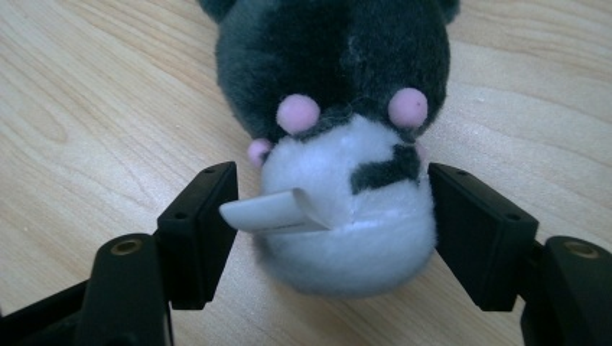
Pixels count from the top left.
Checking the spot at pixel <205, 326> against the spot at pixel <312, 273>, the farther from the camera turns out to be the spot at pixel <205, 326>.
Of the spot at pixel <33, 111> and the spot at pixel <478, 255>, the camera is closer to the spot at pixel <478, 255>.
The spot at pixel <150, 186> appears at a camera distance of 13 cm.
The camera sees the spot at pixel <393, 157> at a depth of 7 cm.
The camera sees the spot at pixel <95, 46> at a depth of 14 cm.
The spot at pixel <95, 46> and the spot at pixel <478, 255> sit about 16 cm from each other.
